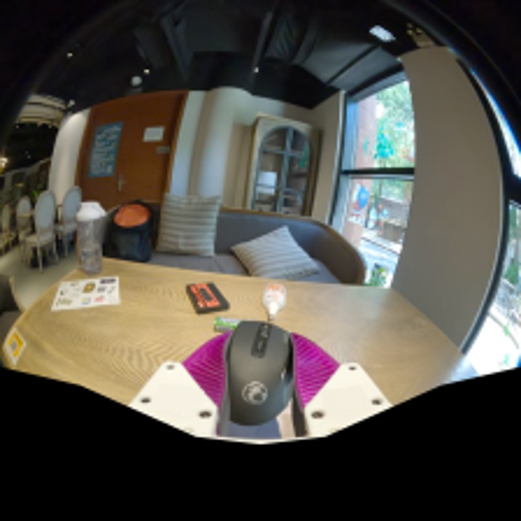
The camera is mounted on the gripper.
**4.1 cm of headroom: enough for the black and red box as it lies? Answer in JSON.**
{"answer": true}

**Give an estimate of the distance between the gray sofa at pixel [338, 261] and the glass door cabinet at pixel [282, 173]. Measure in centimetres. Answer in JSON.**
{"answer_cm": 150.2}

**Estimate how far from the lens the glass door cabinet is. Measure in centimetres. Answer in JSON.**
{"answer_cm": 236.2}

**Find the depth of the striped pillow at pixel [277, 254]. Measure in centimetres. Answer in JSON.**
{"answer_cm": 131.7}

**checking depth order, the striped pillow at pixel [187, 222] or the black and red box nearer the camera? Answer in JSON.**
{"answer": "black and red box"}

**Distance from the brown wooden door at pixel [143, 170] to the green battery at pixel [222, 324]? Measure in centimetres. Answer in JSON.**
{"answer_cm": 304.2}

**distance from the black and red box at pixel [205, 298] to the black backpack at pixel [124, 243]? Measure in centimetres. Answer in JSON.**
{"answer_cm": 98.9}

